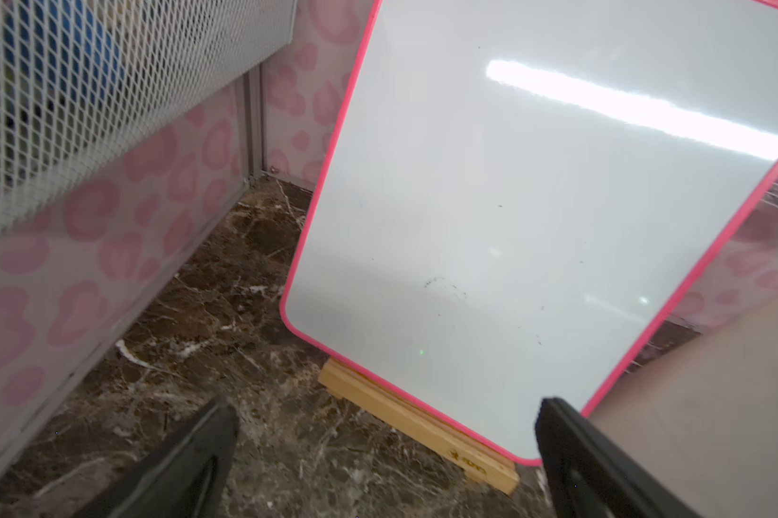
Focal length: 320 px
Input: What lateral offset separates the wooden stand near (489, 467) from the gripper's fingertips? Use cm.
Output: Just about 8.8 centimeters right.
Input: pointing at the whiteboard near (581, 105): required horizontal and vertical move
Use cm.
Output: Go 12.5 centimeters right and 6.5 centimeters up.
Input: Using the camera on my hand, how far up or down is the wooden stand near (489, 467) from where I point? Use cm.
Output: Should be 20.0 centimeters down.
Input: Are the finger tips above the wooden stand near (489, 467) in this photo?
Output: Yep.
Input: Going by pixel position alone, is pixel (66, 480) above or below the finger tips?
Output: In the photo, pixel (66, 480) is below the finger tips.
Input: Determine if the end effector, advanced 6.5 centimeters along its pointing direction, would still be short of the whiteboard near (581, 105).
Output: Yep
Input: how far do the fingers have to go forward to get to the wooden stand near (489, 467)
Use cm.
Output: 9.4 centimeters.
